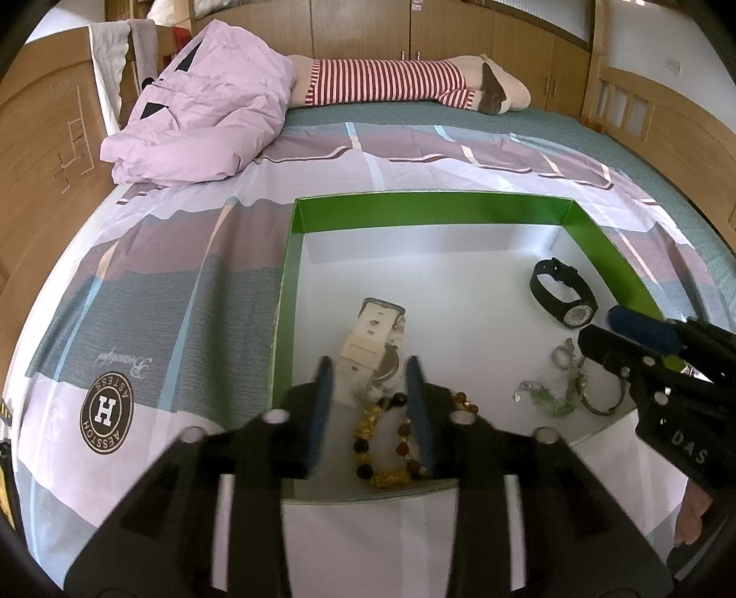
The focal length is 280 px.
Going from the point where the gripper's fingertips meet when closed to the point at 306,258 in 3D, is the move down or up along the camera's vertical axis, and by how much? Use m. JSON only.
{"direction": "up", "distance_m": 0.064}

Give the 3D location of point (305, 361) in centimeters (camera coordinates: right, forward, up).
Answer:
(-4.5, 19.6, -5.0)

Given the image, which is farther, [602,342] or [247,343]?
[247,343]

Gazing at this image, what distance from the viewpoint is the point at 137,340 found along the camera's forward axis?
20.1cm

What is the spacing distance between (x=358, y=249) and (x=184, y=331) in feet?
0.576

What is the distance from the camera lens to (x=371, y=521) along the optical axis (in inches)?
4.92

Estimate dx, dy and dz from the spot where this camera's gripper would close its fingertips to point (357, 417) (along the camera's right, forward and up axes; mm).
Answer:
(-7, 38, -45)

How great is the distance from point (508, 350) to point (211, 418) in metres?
0.218

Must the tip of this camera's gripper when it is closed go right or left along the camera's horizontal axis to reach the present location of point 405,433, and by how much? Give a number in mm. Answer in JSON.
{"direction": "right", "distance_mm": 22}

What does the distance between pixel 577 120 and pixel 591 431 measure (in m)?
1.641

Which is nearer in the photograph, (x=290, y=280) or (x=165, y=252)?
(x=290, y=280)

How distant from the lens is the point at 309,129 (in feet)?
1.767

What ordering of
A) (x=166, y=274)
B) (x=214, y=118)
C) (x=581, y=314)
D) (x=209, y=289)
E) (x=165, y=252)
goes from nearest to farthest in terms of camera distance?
(x=581, y=314), (x=209, y=289), (x=166, y=274), (x=165, y=252), (x=214, y=118)

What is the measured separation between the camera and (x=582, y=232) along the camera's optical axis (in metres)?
0.218

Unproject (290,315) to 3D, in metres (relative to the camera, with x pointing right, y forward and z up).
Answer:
(-0.046, 0.162, -0.013)

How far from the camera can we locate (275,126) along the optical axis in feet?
1.611

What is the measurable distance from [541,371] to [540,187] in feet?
1.110

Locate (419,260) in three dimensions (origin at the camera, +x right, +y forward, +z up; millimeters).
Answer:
(47, 261, 30)

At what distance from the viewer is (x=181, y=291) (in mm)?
241

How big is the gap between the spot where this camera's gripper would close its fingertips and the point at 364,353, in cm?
1.2

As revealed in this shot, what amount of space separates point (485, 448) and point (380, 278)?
0.637 feet

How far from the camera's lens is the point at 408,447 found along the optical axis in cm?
14.7

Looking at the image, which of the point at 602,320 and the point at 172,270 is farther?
the point at 172,270

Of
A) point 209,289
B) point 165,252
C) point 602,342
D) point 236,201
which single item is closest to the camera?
point 602,342

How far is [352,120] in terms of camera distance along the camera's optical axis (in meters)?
0.593

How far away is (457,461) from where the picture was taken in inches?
2.47

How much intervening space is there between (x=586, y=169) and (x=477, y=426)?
0.692m
